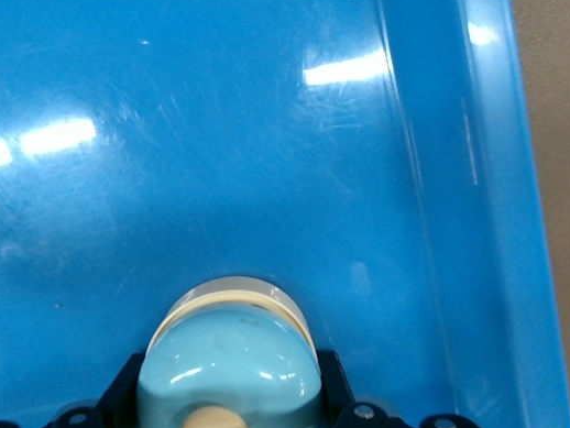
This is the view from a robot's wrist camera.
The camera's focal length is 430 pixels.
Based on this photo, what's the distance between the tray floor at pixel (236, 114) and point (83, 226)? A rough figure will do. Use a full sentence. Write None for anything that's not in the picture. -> The 3D distance between the tray floor at pixel (236, 114) and point (83, 226) comes to 7 centimetres.
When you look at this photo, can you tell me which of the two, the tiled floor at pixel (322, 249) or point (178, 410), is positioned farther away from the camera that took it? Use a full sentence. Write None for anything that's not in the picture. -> None
